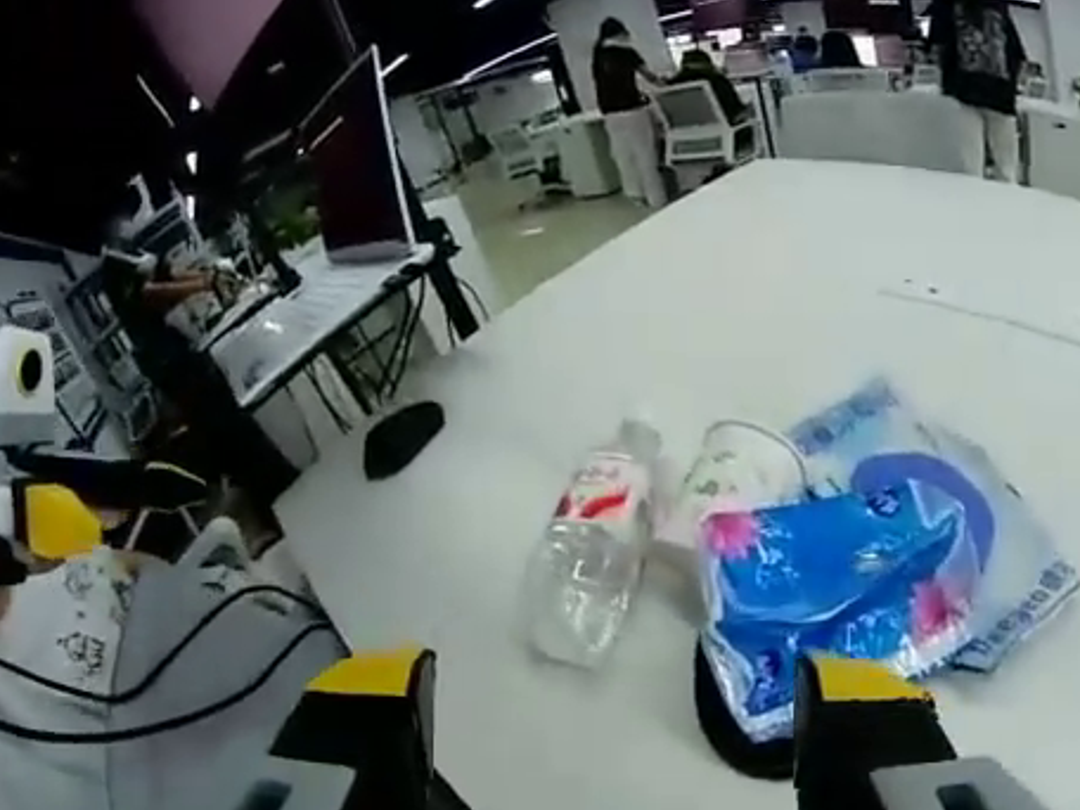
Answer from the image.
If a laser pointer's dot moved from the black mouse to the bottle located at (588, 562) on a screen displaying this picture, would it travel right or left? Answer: Right.
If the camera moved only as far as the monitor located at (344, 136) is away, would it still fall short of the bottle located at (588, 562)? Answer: No.
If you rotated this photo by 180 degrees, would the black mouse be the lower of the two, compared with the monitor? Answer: No.
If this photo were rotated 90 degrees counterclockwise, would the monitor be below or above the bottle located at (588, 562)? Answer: Below.
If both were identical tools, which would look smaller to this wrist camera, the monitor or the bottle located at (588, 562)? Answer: The monitor.
